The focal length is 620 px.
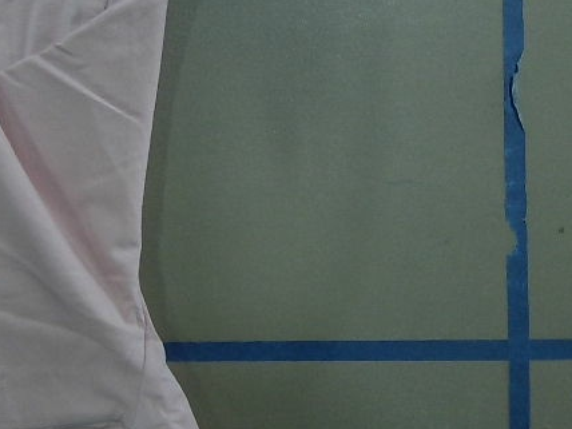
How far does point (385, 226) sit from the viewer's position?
0.998 feet

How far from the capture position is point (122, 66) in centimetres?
29.7

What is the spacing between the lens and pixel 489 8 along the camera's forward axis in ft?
0.991

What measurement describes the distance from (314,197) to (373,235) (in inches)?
1.34

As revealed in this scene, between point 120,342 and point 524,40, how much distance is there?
0.242 meters

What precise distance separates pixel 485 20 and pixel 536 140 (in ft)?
0.208

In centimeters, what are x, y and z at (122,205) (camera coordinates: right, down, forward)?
(-8.0, -0.5, 29.9)

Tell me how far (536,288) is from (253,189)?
144mm

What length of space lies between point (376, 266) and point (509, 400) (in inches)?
3.52

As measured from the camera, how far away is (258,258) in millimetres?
303

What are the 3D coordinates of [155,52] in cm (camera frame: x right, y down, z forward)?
(-6.4, -8.0, 29.7)

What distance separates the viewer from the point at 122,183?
0.299 m

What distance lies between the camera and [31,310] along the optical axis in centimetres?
29.8

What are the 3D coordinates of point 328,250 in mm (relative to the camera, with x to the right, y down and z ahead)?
(20, 17, 304)

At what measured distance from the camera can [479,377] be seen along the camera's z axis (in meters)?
0.308

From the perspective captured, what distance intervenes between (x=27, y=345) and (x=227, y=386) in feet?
0.327

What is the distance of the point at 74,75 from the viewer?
0.296 metres

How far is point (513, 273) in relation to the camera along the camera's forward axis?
12.08 inches
